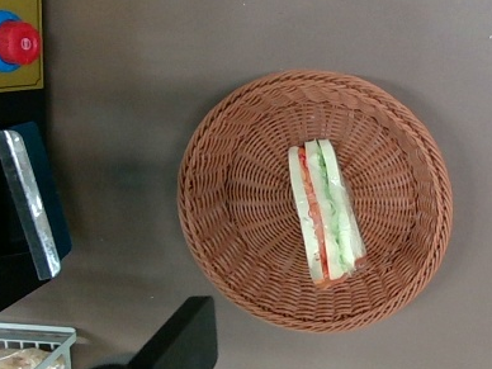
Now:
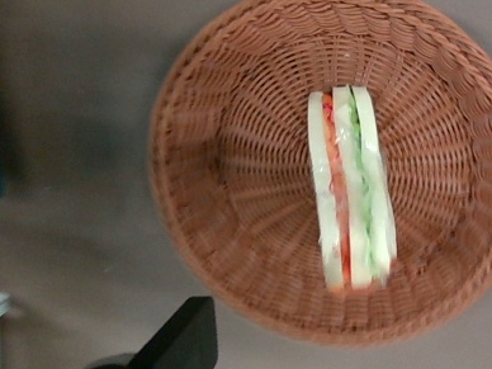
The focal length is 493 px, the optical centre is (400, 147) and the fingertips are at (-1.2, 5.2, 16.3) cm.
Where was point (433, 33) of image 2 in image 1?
[368, 99]
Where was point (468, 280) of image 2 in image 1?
[420, 270]
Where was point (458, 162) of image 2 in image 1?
[403, 185]
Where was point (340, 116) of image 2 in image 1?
[311, 162]
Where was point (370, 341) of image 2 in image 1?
[355, 325]
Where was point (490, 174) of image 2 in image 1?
[426, 191]
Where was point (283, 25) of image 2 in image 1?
[264, 103]
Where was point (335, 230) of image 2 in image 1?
[315, 243]
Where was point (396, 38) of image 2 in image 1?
[346, 102]
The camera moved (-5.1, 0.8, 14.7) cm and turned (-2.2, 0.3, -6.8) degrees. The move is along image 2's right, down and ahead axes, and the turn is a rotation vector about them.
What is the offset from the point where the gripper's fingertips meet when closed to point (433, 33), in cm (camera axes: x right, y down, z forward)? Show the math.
In image 1: (368, 99)
Lens distortion: small
With the camera's turn undone = (368, 99) rotated by (2.2, -0.3, 6.8) degrees = (372, 76)
Disparity in x = 372 - 433 = -61 px
Pixels from centre = 372 - 400 = -28 px
Depth = (focal length × move right - pixels from centre × move ahead) / disparity = (493 × (-5.1) - (-28) × 14.7) / (-61) = (-2514.3 - (-411.6)) / (-61) = -2102.7 / (-61) = 34.5 cm
Right of the camera = (x - centre x) × depth / focal length = (433 - 400) × 34.5 / 493 = 2.3 cm
Down from the camera = (y - centre y) × depth / focal length = (33 - 147) × 34.5 / 493 = -8.0 cm
From the fingertips = (right, down, depth) - fingertips = (2.3, -8.0, 34.5) - (-1.2, 5.2, 16.3) = (3.5, -13.2, 18.2) cm
Between the fingers? no
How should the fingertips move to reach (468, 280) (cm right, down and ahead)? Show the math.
In image 1: (420, 270)
Lens distortion: small
With the camera's turn undone = (420, 270) rotated by (2.2, -0.3, 6.8) degrees = (404, 251)
Disparity in x = 404 - 468 = -64 px
Pixels from centre = 404 - 400 = 4 px
Depth = (focal length × move right - pixels from centre × move ahead) / disparity = (493 × (-5.1) - 4 × 14.7) / (-64) = (-2514.3 - 58.8) / (-64) = -2573.1 / (-64) = 40.2 cm
Right of the camera = (x - centre x) × depth / focal length = (468 - 400) × 40.2 / 493 = 5.5 cm
Down from the camera = (y - centre y) × depth / focal length = (280 - 147) × 40.2 / 493 = 10.8 cm
From the fingertips = (right, down, depth) - fingertips = (5.5, 10.8, 40.2) - (-1.2, 5.2, 16.3) = (6.7, 5.6, 23.9) cm
Between the fingers? no
